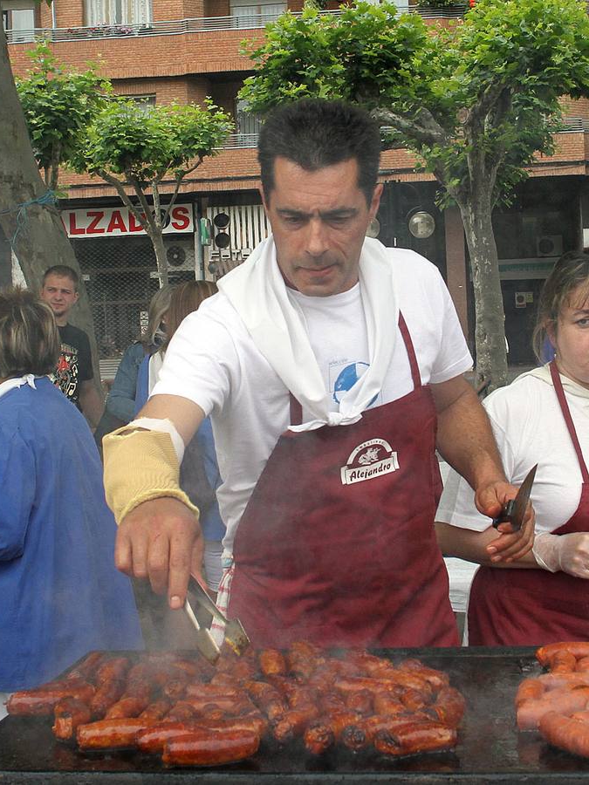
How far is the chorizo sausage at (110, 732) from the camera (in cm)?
182.6
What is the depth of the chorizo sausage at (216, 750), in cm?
173.1
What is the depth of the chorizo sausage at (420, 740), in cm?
175.2
